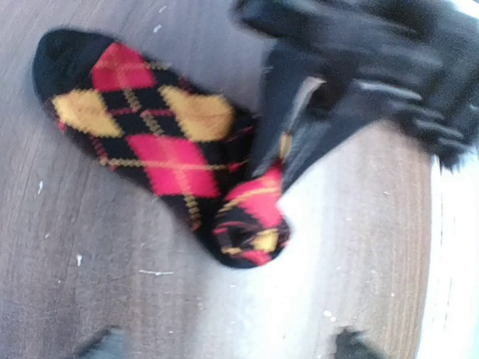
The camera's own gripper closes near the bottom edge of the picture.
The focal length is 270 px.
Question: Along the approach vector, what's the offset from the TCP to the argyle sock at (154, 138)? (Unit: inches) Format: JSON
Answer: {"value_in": 3.5}

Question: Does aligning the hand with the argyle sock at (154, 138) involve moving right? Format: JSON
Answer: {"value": false}

